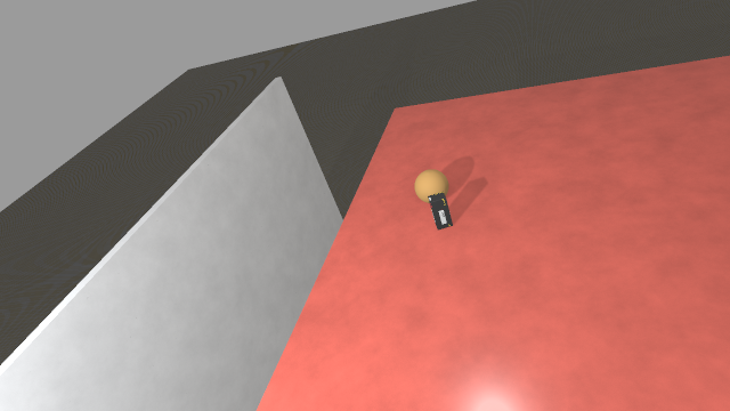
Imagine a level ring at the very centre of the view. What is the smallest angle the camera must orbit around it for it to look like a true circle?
55°
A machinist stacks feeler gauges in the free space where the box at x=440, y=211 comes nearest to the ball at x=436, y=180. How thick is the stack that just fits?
4 cm
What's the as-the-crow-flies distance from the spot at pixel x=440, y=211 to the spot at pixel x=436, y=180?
8 cm
